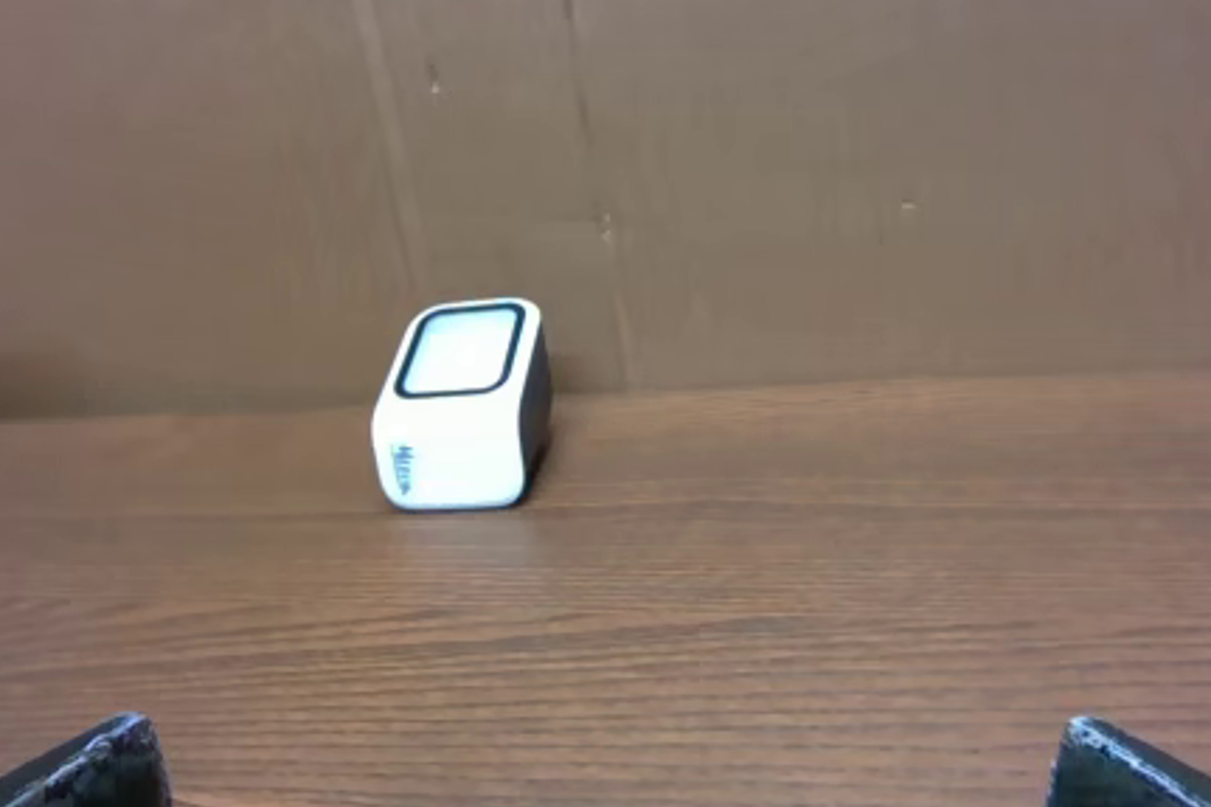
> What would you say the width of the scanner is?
0.103 m
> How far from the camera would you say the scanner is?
0.523 m
